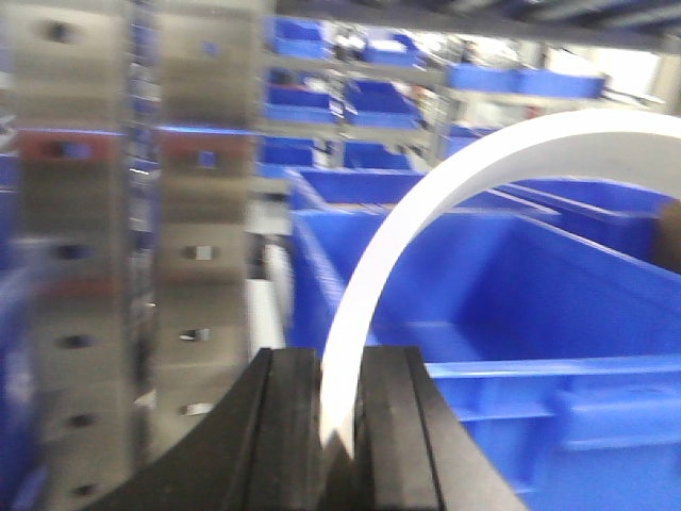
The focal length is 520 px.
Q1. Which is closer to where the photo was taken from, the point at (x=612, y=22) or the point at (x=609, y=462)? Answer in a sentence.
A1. Depth-wise, of the point at (x=612, y=22) and the point at (x=609, y=462), the nearer is the point at (x=609, y=462).

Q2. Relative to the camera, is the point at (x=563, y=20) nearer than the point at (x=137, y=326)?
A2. No

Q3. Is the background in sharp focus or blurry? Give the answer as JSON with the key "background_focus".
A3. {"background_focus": "blurry"}

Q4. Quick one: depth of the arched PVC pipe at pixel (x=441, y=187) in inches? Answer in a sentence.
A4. Judging by eye, the arched PVC pipe at pixel (x=441, y=187) is 4.6 in from the camera.

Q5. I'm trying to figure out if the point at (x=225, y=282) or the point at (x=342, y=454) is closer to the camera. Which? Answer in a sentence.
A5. Weighing the point at (x=225, y=282) against the point at (x=342, y=454) for camera distance, the nearer is the point at (x=342, y=454).

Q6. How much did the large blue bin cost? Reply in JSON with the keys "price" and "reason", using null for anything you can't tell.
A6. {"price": null, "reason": "The photo doesn't show what the bin cost, so I can't tell."}

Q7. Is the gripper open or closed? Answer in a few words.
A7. Closed on a curved white object

